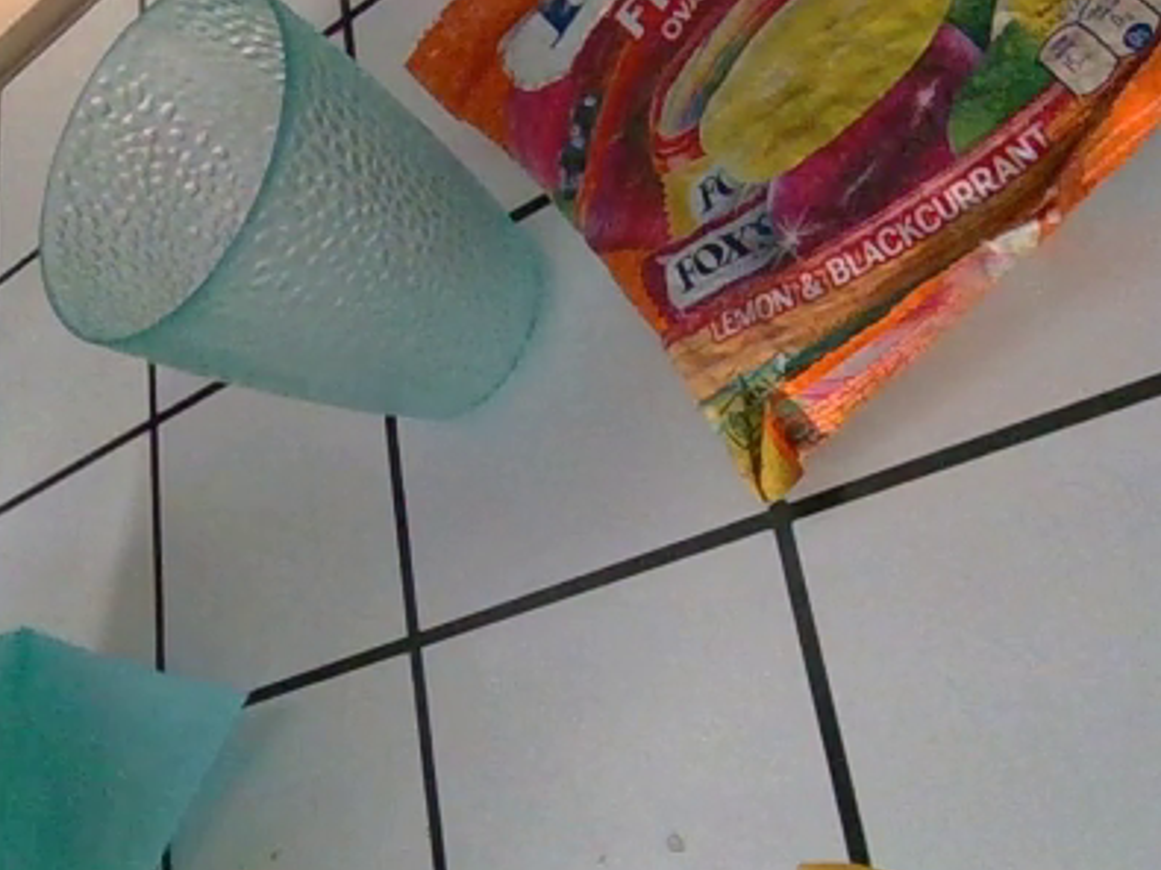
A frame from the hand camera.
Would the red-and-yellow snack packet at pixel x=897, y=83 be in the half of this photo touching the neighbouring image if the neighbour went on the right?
yes
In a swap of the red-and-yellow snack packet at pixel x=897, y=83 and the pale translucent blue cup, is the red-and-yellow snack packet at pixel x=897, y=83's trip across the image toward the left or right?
left
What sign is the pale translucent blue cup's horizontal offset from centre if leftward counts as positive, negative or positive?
positive
